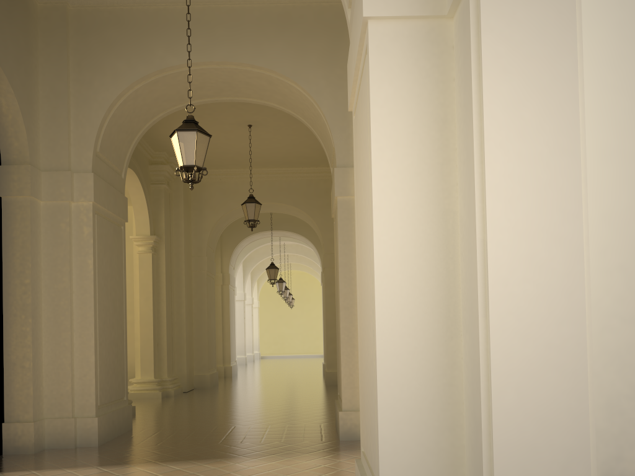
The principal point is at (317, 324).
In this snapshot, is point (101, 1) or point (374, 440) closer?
point (374, 440)

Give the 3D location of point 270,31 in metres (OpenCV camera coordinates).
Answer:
(-0.70, -4.34, 8.05)

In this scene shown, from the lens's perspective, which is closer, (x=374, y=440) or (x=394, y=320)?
(x=394, y=320)

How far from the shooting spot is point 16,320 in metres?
7.54

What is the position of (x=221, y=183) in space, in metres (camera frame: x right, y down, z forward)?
(-2.92, -4.31, 16.53)

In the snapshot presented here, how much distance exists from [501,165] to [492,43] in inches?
27.7

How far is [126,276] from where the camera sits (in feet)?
68.7

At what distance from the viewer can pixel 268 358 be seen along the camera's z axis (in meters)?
37.6

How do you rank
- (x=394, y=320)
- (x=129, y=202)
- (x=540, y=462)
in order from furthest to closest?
1. (x=129, y=202)
2. (x=394, y=320)
3. (x=540, y=462)

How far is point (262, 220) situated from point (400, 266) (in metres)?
18.1

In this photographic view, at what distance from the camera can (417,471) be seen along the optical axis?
11.3 feet

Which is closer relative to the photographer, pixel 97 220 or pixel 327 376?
pixel 97 220

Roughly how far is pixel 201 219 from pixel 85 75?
851cm

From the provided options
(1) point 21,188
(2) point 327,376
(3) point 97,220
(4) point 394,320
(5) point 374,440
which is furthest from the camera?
(2) point 327,376

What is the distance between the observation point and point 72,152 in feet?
26.2

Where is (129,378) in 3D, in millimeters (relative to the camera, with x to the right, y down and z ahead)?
(-7234, 2068, 20873)

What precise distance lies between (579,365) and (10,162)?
773 centimetres

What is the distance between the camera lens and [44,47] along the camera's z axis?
791cm

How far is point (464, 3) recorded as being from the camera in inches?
128

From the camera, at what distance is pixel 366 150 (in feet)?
12.4

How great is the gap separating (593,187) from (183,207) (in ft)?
41.1

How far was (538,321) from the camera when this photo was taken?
308 cm

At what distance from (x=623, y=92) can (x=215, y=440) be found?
6.60m
